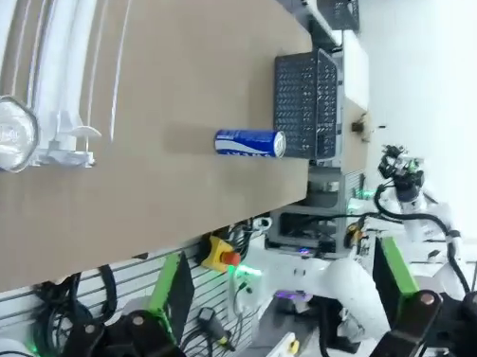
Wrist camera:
### longest dimension the can at (249, 143)
0.139 m.

### Width across the can at (249, 143), please.
0.050 m.

### From this vantage point, how far off is the can at (249, 143)?
0.642 m.

